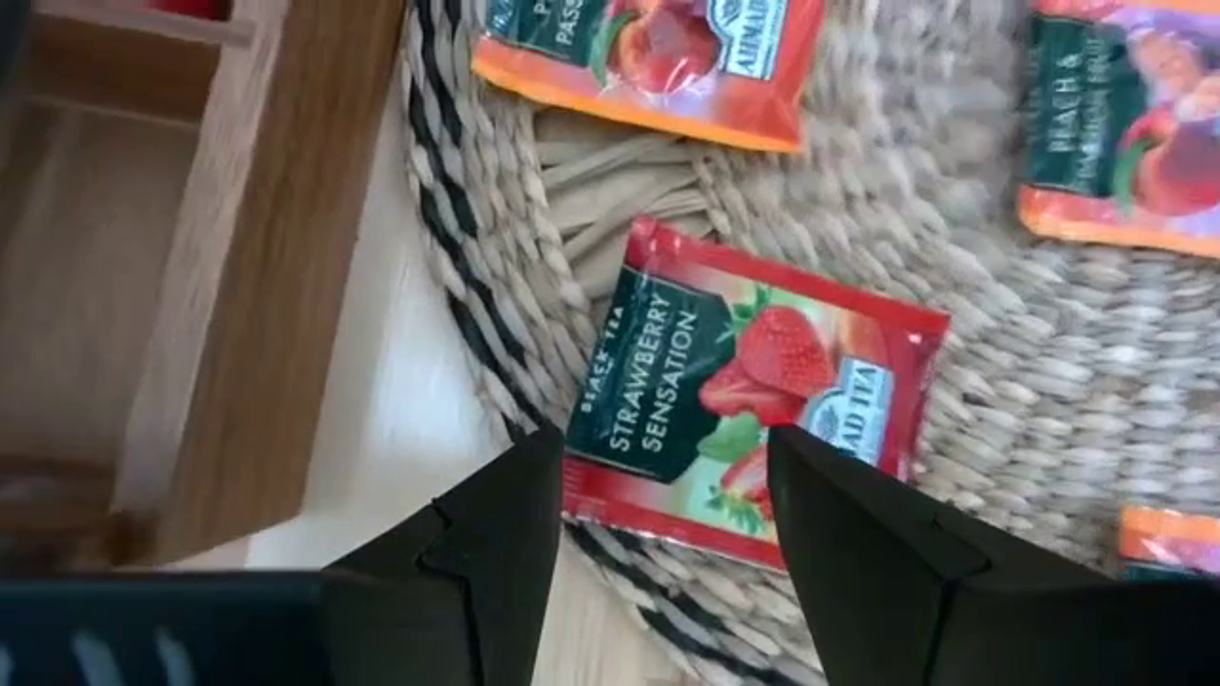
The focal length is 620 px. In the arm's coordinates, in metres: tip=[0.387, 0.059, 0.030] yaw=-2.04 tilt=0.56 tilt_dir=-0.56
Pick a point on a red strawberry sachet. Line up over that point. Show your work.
Red strawberry sachet: pixel (757, 397)
Going straight down, the gripper lands at: (654, 461)
Gap right in the picture ≈ 0.022 m
Gap up in the picture ≈ 0.014 m
Picture right, in the arm's axes = (cos(yaw), sin(yaw)) = (cos(-2.04), sin(-2.04)) = (-0.452, -0.892)
Picture up, in the arm's axes = (-sin(yaw), cos(yaw)) = (0.892, -0.452)
Move = gap right * picture right + gap up * picture up = 0.022 * (-0.452, -0.892) + 0.014 * (0.892, -0.452) = (0.003, -0.026) m
Goal = tip + move = (0.387, 0.059) + (0.003, -0.026) = (0.390, 0.033) m
Distance to move = sqrt(0.003^2 + (-0.026)^2) = 0.026 m
Already lined up (within 0.02 m)? 0.026 >= 0.02, so no
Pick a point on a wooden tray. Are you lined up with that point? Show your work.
Wooden tray: pixel (227, 286)
Going straight down, the gripper lands at: (654, 461)
Gap right in the picture ≈ -0.076 m
Gap up in the picture ≈ 0.028 m
Picture right, in the arm's axes = (cos(yaw), sin(yaw)) = (cos(-2.04), sin(-2.04)) = (-0.452, -0.892)
Picture up, in the arm's axes = (-sin(yaw), cos(yaw)) = (0.892, -0.452)
Move = gap right * picture right + gap up * picture up = -0.076 * (-0.452, -0.892) + 0.028 * (0.892, -0.452) = (0.059, 0.055) m
Goal = tip + move = (0.387, 0.059) + (0.059, 0.055) = (0.446, 0.114) m
Distance to move = sqrt(0.059^2 + 0.055^2) = 0.081 m
Lined up (within 0.02 m)? 0.081 >= 0.02, so no
